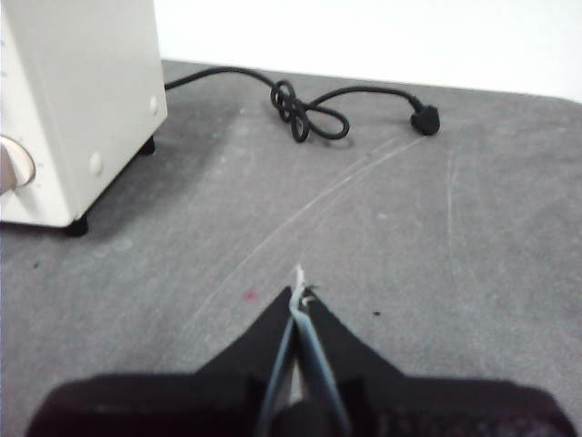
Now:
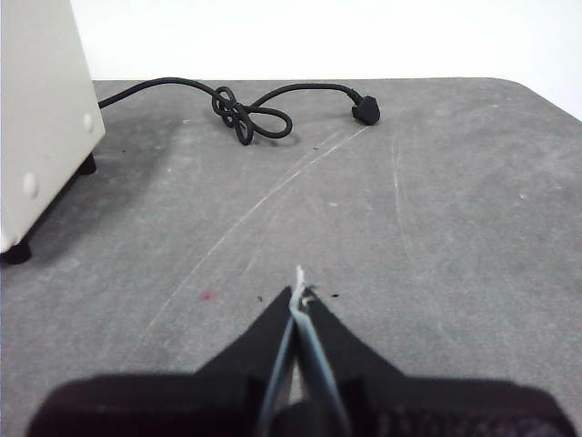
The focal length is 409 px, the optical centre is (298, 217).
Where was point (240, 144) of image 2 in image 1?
[294, 141]
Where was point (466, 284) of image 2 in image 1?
[514, 321]
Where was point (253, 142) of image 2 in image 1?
[307, 140]
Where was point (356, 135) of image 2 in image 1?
[413, 144]
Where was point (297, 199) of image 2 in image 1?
[346, 206]
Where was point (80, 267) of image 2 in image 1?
[133, 248]
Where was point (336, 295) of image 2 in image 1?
[377, 313]
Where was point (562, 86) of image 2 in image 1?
out of view
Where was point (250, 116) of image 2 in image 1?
[307, 113]
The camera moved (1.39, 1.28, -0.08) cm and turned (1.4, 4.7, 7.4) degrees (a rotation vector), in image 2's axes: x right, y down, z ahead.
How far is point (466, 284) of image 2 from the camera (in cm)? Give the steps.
Match in image 1: (514, 321)
Lens distortion: small
Corrected for the turn = (514, 321) rotated by (-1.4, -4.7, -7.4) degrees = (486, 302)
Disparity in x = 486 - 466 = 20 px
Pixels from centre = 486 - 298 = 188 px
Depth = (focal length · move right - pixels from centre · move ahead) / disparity = (409 · 1.39 - 188 · (-0.08)) / 20 = (568.51 - (-15.04)) / 20 = 583.55 / 20 = 29.2 cm
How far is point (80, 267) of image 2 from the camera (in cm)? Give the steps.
Match in image 1: (133, 248)
Lens distortion: small
Corrected for the turn = (133, 248) rotated by (-1.4, -4.7, -7.4) degrees = (98, 283)
Disparity in x = 98 - 80 = 18 px
Pixels from centre = 98 - 298 = -200 px
Depth = (focal length · move right - pixels from centre · move ahead) / disparity = (409 · 1.39 - (-200) · (-0.08)) / 18 = (568.51 - 16) / 18 = 552.51 / 18 = 30.7 cm
